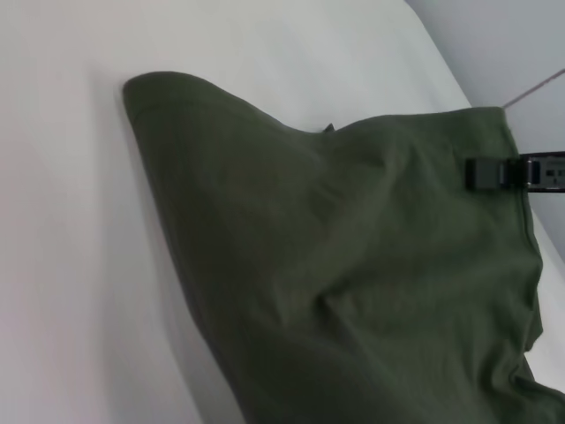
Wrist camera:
**Question:** Between the spot at (557, 198) and the spot at (92, 64), how far is it (inches)? A rough figure will do. Format: JSON
**Answer:** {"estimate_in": 29}

**Question:** Between the spot at (121, 83) and the spot at (225, 18), how far is it (inches)? A rough figure will do. Format: JSON
**Answer:** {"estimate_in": 5}

**Question:** Between the spot at (137, 64) and the spot at (505, 79), how far is it (inches)? A rough figure will do. Format: JSON
**Answer:** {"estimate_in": 27}

**Question:** Depth of the spot at (348, 31) from the viewer (inches)? A rough figure will do. Format: JSON
**Answer:** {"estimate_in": 21}

